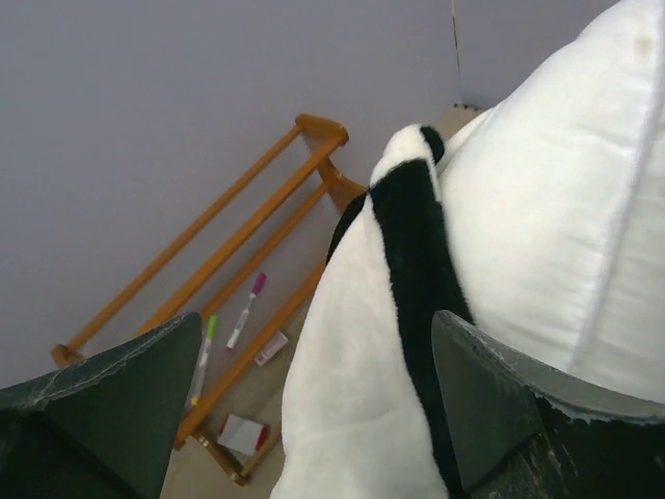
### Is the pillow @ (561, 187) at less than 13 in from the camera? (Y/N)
Y

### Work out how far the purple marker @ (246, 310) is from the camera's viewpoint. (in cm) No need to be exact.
About 64 cm

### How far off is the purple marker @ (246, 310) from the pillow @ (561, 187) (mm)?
About 540 mm

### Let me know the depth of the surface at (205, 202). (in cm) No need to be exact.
About 63 cm

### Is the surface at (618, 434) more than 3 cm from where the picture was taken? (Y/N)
Y

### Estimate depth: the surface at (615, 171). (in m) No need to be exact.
About 0.16 m

